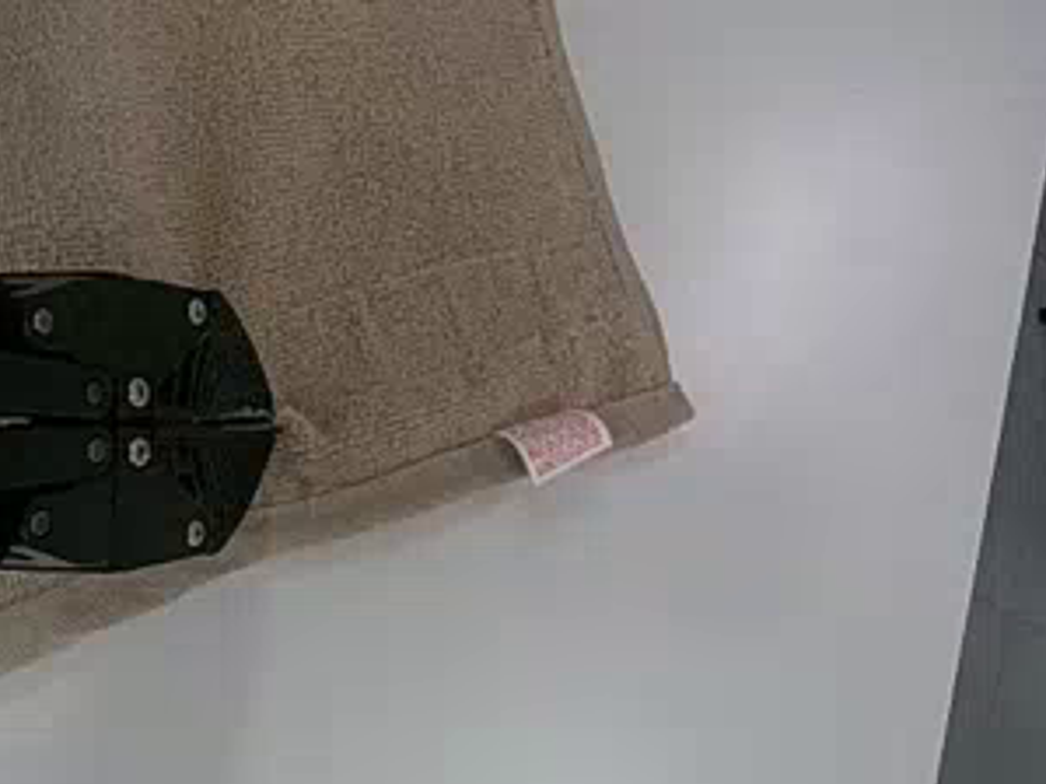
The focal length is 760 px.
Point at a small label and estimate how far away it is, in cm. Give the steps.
Location: (557, 442)
Edges: (547, 417), (572, 467)
Size in pixels = sqrt((572 - 547)^2 + (467 - 417)^2) = 56 px
Physical size ≈ 1.8 cm
Depth = focal length * physical size / size in pixels = 760 * 1.8 / 56 = 24.4 cm
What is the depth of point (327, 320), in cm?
22.3
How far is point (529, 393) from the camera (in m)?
0.24
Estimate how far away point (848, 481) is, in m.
0.29
